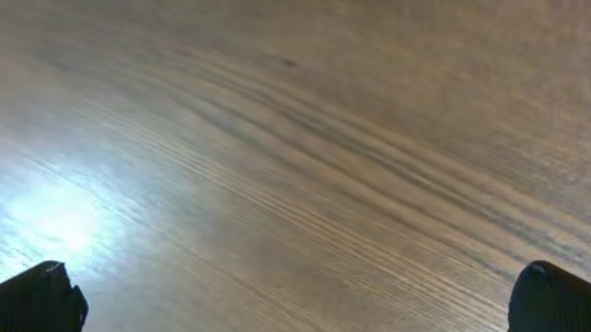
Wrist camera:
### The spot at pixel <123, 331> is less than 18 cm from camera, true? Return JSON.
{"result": false}

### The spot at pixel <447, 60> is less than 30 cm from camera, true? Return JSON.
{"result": true}

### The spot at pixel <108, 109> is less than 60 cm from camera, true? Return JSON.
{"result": true}

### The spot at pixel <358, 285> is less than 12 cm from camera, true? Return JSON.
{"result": false}

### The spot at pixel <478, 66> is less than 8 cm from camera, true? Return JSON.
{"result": false}

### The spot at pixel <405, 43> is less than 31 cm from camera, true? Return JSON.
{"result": true}

